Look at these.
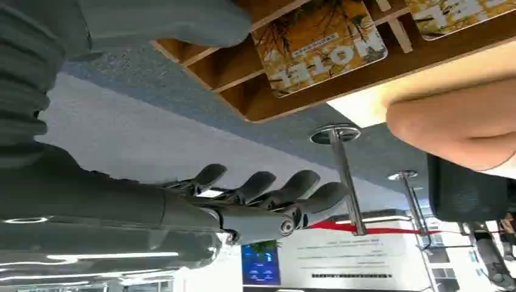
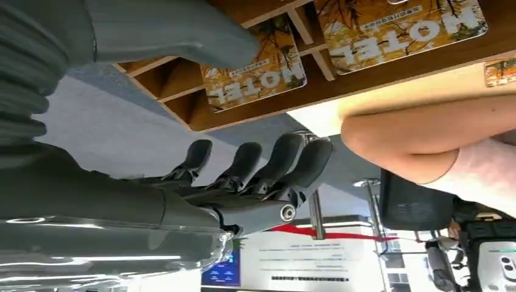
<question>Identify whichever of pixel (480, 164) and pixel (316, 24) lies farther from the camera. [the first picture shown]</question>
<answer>Pixel (480, 164)</answer>
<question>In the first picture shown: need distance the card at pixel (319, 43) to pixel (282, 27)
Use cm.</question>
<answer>2.3 centimeters</answer>
